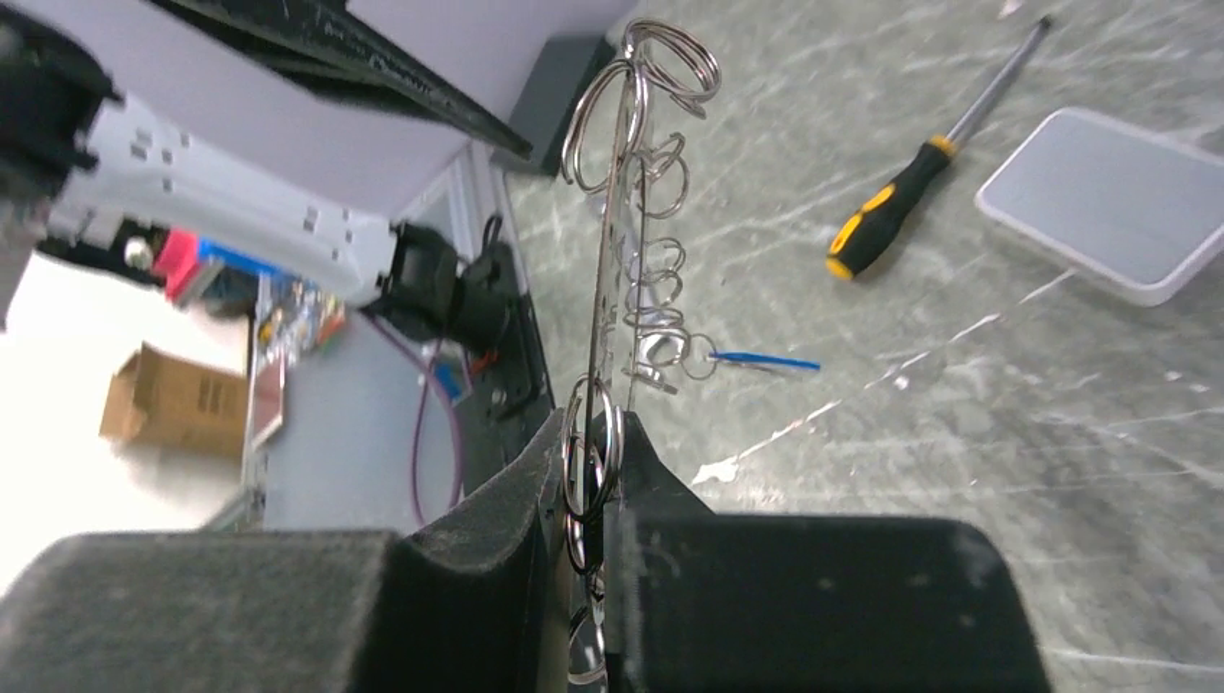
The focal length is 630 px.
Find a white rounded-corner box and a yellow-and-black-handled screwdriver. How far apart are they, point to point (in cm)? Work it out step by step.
White rounded-corner box: pixel (1107, 191), depth ≈ 31.5 cm
Yellow-and-black-handled screwdriver: pixel (869, 231), depth ≈ 38.6 cm
Offset across the image ≈ 9.5 cm
Depth offset = 38.6 − 31.5 = 7.1 cm
Total distance = √(offset across the image² + depth offset²) = √(9.5² + 7.1²) = 11.9 cm
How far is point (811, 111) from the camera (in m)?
0.477
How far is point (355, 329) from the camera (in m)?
0.826
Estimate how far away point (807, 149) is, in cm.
46.8
